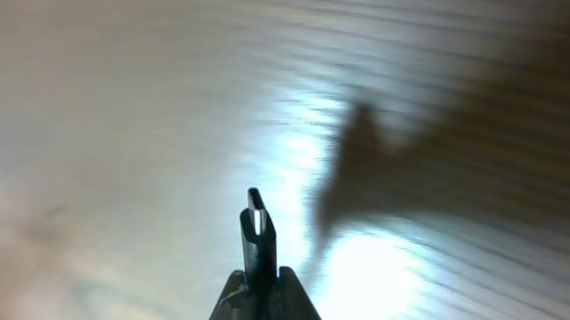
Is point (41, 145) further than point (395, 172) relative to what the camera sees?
Yes

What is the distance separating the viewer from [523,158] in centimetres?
7.5

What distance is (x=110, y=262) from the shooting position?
0.155 m

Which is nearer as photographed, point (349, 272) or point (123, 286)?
point (349, 272)

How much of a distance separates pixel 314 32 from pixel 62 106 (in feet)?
0.318

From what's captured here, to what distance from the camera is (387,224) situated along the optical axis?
0.093m

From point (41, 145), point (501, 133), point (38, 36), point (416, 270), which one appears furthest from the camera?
point (41, 145)

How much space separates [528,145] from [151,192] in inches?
4.16

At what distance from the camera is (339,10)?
77mm

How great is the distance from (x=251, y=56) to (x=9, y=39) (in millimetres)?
97

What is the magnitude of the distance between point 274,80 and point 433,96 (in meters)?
0.035

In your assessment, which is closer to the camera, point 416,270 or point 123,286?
point 416,270

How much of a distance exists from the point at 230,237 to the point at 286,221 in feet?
0.075

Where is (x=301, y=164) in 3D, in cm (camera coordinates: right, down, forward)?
(0.4, 0.1, 9.6)

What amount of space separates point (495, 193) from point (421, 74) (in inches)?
1.14

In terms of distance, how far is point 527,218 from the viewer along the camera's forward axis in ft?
0.260

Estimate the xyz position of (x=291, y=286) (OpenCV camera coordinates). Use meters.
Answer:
(0.001, 0.028, 0.083)

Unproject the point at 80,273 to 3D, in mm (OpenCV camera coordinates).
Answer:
(-100, 56, 172)

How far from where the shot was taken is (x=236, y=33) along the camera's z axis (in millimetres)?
88

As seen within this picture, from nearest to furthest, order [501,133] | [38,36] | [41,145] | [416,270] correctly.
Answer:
[501,133]
[416,270]
[38,36]
[41,145]

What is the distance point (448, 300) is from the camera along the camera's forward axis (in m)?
0.094

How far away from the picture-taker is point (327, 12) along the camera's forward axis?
0.255ft

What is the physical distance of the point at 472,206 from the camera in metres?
0.083
